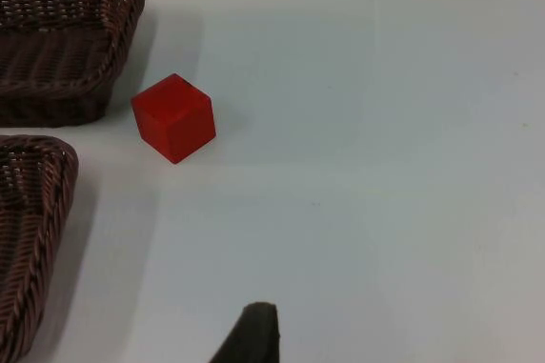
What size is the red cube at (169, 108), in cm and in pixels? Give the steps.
Physical span ≈ 6.7 cm
Edges: (153, 85), (197, 148)
Span in pixels = √((197 − 153)² + (148 − 85)²) = 77 px
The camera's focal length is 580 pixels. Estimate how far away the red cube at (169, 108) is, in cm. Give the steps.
Depth = focal length × physical span / span in pixels = 580 × 6.7 / 77 = 50.5 cm
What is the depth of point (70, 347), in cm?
40.6
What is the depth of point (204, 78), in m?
0.592
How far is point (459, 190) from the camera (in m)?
0.497
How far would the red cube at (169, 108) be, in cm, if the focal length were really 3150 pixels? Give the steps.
Depth = focal length × physical span / span in pixels = 3150 × 6.7 / 77 = 274.1 cm
